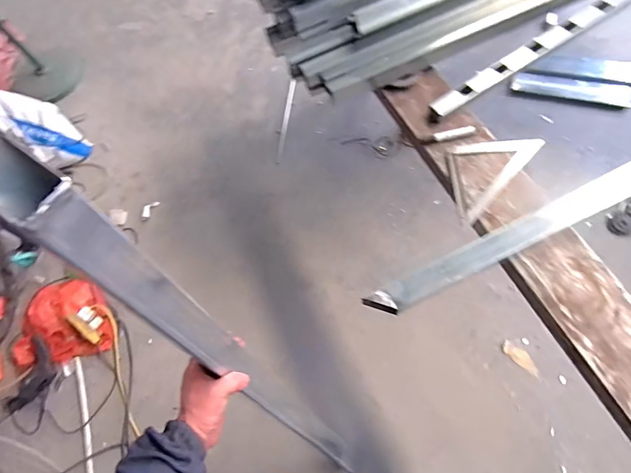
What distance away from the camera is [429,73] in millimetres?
1081

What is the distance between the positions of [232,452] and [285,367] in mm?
319

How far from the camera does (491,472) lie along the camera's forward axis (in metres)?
1.29

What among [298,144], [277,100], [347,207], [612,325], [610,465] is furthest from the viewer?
[277,100]

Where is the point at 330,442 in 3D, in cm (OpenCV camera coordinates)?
(5.2, 69.8, 139.1)

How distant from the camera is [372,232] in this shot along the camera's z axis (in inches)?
66.45

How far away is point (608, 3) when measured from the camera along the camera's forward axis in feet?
3.60

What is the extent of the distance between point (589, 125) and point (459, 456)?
5.142 feet

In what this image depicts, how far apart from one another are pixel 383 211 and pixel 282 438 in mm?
947

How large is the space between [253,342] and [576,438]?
1.10m

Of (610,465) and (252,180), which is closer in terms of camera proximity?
(610,465)

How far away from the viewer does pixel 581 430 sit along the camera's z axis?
1.29m

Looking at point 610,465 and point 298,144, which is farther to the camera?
point 298,144

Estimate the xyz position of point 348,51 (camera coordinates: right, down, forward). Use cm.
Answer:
(8.6, -49.0, 108.3)

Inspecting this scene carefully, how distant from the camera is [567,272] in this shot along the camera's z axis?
0.80m

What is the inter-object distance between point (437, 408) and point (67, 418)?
1.46m

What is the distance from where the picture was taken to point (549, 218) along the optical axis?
0.79 m

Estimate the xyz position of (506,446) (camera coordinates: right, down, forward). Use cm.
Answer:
(61.1, 67.2, 131.2)

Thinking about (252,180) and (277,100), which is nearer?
(252,180)

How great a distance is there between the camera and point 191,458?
495 millimetres

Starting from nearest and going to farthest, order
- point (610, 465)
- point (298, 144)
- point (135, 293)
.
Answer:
point (135, 293)
point (610, 465)
point (298, 144)

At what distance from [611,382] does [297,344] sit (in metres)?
1.00

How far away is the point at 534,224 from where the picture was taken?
2.614 ft
